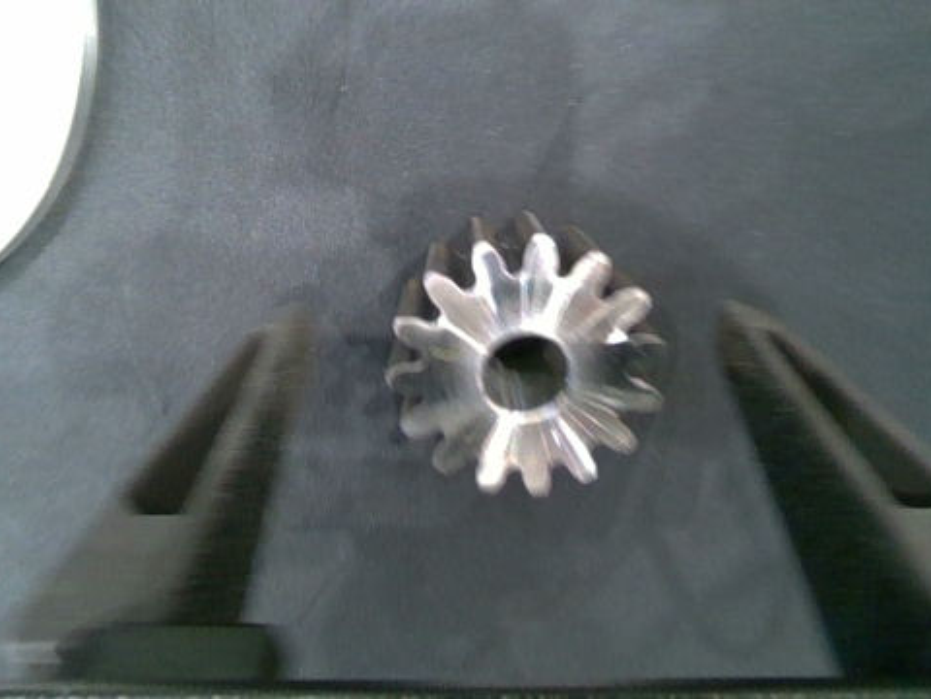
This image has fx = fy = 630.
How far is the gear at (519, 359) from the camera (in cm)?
11.7
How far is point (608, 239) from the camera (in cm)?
13.3
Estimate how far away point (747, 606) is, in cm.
16.9
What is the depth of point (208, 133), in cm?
12.8
